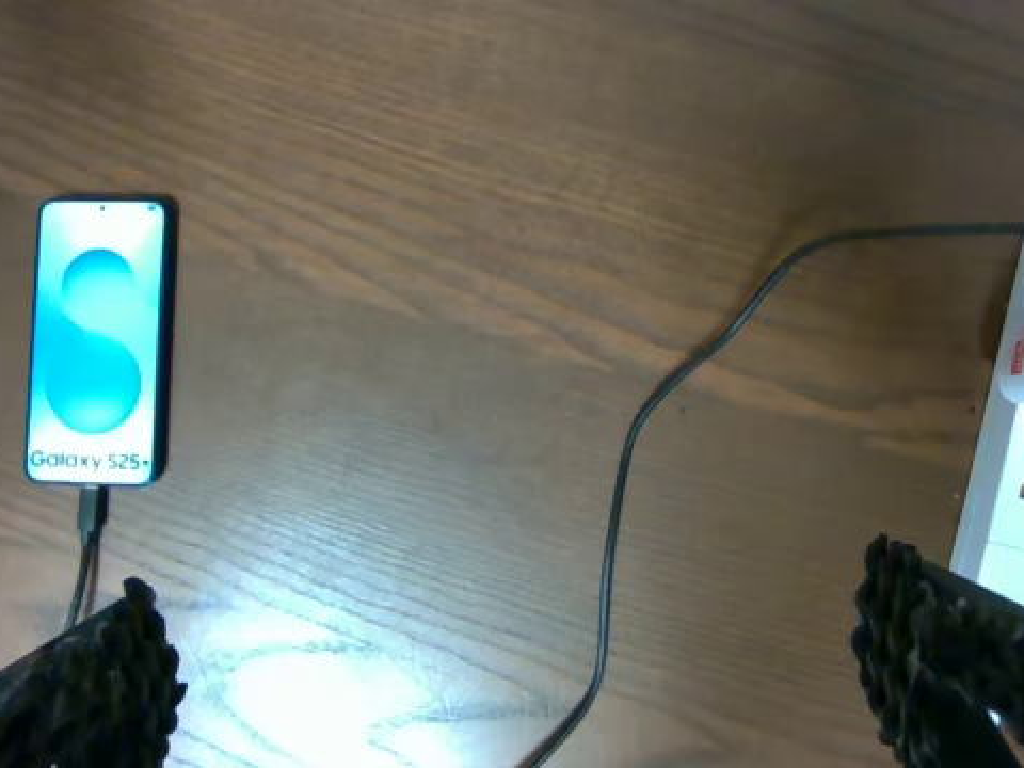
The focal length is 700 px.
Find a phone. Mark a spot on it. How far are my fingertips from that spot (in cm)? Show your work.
Where the fingertips would meet: at (489, 634), depth ≈ 9.5 cm
Phone: at (105, 233), depth ≈ 37.8 cm
Ahead = object depth - fingertip depth = 37.8 - 9.5 = 28.3 cm
Right of the fingertips ≈ -21.2 cm
Down from the fingertips ≈ -11.6 cm
Straight-line distance = √(ahead² + right² + down²) = √(28.3² + (-21.2)² + (-11.6)²) = 37.2 cm
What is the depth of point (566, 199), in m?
0.381
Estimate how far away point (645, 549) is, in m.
0.371
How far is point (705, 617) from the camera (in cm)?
36.9
